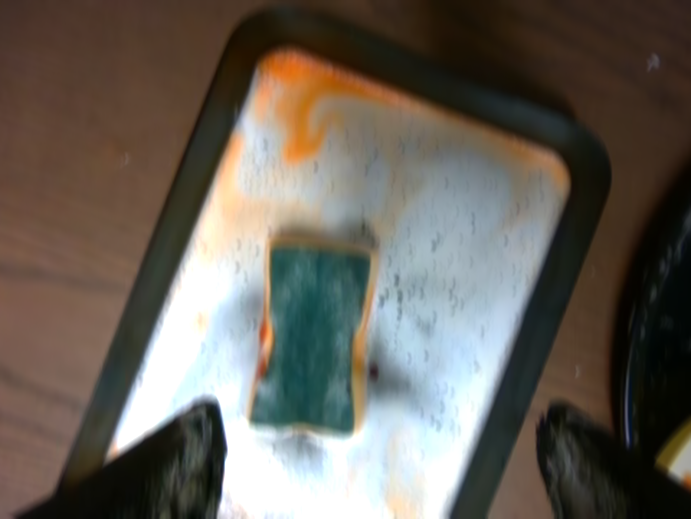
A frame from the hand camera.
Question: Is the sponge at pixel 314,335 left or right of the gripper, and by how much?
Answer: 31 millimeters to the left.

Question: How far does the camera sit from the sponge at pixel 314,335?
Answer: 221 millimeters.

